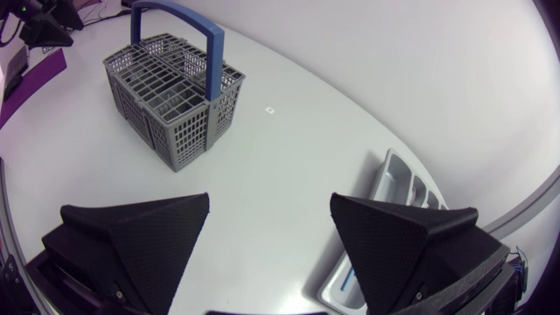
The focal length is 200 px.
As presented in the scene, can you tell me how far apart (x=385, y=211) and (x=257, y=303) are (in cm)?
25.2

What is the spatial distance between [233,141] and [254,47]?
39.8 centimetres

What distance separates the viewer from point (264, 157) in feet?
1.171

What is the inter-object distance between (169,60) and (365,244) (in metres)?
0.323

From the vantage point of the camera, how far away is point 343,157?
16.56 inches

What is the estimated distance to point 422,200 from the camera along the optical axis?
1.182ft

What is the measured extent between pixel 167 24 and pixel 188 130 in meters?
0.616

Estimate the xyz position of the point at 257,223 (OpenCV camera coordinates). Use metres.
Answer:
(-0.022, 0.114, 0.283)

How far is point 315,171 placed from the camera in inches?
14.70

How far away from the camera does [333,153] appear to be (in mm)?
418

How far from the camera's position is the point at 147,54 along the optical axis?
25.2 cm

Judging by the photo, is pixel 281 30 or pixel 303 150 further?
pixel 281 30

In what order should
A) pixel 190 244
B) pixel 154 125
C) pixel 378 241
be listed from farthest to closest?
1. pixel 154 125
2. pixel 190 244
3. pixel 378 241

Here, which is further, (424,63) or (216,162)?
(424,63)

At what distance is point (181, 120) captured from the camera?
0.677ft

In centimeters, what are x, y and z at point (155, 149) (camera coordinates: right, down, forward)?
(-18.9, 0.3, 28.4)

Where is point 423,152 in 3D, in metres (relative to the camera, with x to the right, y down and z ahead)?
(0.527, 0.018, 0.544)

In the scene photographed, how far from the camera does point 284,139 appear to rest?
398 millimetres

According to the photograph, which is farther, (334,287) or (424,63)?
(424,63)

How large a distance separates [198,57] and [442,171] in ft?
2.697

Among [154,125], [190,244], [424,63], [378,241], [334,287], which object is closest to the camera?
[378,241]

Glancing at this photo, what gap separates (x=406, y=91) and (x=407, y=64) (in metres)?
0.085

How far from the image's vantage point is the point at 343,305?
0.205 m
